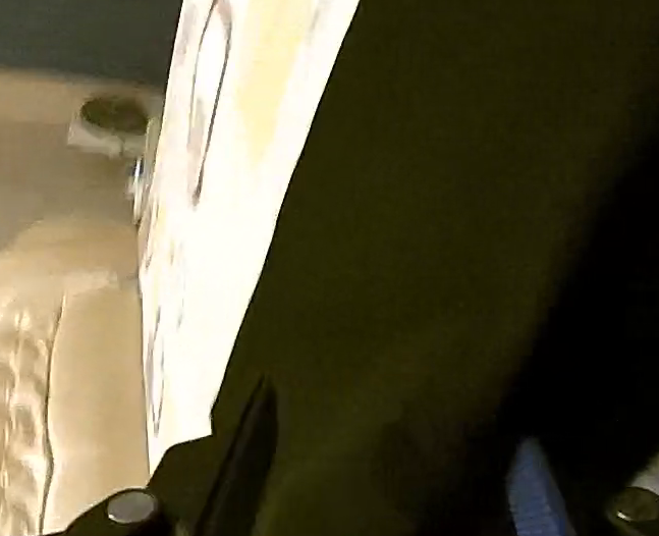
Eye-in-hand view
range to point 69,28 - 8.8 ft.
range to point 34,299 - 5.8 ft.
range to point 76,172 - 8.6 ft.
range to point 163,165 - 4.8 ft.
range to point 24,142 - 9.1 ft.
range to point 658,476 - 0.3 ft.
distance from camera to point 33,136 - 9.2 ft.
